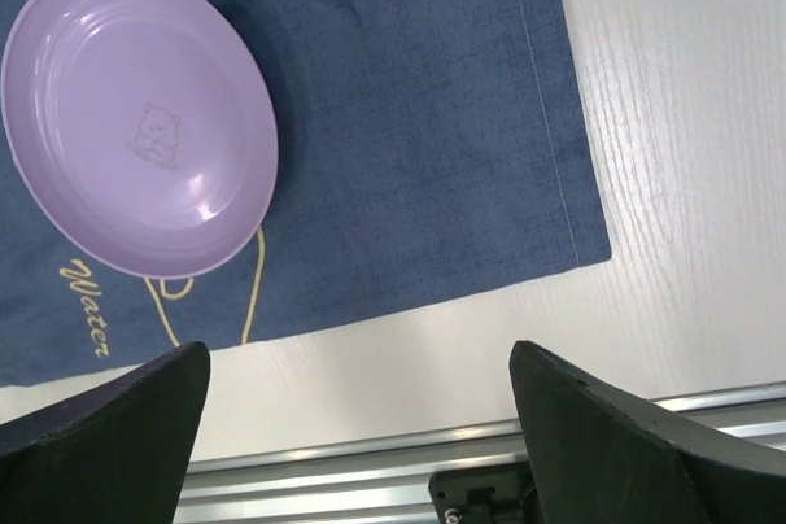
Q: What's the lateral misalignment of the plate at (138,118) relative to the jaws? Report lengths in cm. A rough figure will do. Format: JSON Use signs: + is right.
A: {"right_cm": -16}
Q: Forward distance along the approach axis, fingertips to the plate? Report lengths in cm. A rough figure will do. Format: JSON
A: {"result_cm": 23}
Q: Estimate the straight-line distance from the gripper tips to the rail. Report lengths in cm. A rough figure will do. Format: JSON
A: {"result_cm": 31}
